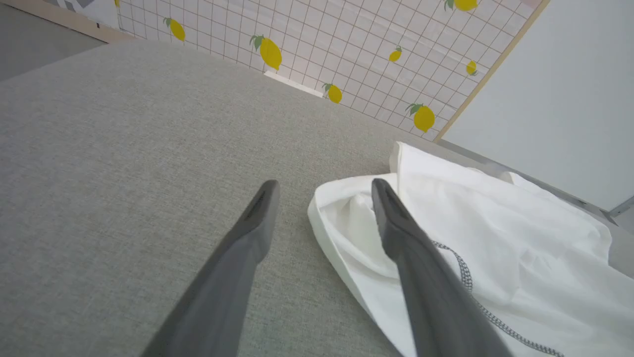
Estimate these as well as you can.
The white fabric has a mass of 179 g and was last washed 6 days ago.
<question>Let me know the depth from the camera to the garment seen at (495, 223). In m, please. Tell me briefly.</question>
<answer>About 0.22 m.</answer>
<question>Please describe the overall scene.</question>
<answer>A piece of white fabric with a dark, cord-like trim lies loosely folded on a grey surface. Behind it stand a white grid-patterned panel decorated with yellow lemons and a plain pale panel. Two dark gripper fingers extend into view from the bottom of the image.</answer>
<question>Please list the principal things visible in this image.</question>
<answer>White fabric, grey surface, lemon-patterned grid panel, plain pale panel, gripper fingers</answer>
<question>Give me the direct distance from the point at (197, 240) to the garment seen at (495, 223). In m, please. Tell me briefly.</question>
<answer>About 0.25 m, straight-line.</answer>
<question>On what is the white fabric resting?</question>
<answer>The white fabric is resting on the grey surface.</answer>
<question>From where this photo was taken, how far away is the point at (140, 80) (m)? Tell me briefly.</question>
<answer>Depth: 0.27 m.</answer>
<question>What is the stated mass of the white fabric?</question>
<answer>179 g</answer>
